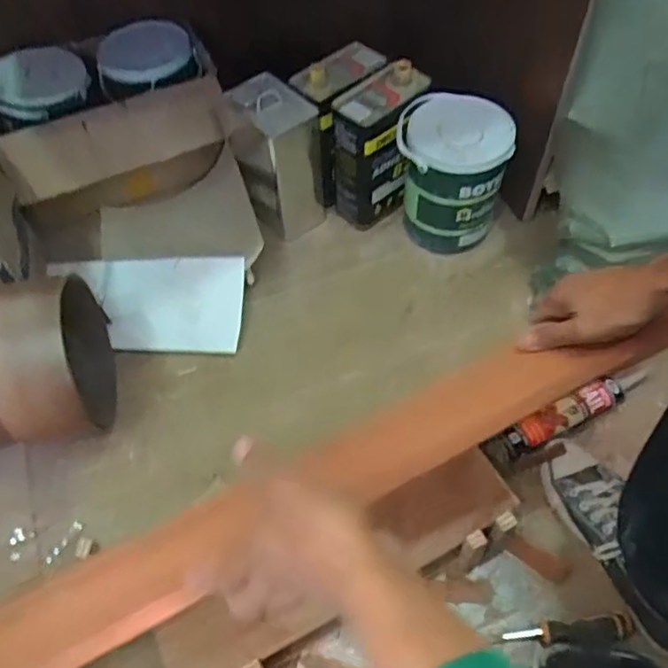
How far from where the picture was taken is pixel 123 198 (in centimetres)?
110.2

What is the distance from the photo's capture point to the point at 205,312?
38.54 inches

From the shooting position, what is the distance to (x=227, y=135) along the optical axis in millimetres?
1055

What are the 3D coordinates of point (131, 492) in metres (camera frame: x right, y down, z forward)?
(-0.296, 0.231, 0.876)

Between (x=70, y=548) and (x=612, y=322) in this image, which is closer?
(x=612, y=322)

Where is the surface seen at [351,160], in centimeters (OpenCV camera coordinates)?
(2.9, -29.4, 101.6)

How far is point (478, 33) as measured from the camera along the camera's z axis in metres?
1.098

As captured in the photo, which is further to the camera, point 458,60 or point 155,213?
point 458,60

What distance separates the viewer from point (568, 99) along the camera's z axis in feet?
2.630

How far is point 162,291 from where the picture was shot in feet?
3.289

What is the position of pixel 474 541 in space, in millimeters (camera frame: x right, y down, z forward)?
(167, 247, 712)

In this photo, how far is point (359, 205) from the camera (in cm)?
109.6

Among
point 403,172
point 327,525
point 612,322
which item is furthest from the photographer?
point 403,172

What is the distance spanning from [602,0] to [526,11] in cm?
38.5

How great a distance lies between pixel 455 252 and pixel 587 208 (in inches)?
9.98

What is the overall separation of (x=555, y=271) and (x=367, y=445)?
556 mm

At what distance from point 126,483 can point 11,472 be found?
0.558ft

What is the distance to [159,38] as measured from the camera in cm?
110.5

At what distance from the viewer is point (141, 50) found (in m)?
1.124

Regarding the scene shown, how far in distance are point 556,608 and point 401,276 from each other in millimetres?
562

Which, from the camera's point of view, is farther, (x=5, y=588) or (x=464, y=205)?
(x=464, y=205)

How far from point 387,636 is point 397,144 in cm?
80.4

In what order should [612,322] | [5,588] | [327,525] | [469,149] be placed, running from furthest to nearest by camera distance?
[469,149]
[5,588]
[612,322]
[327,525]
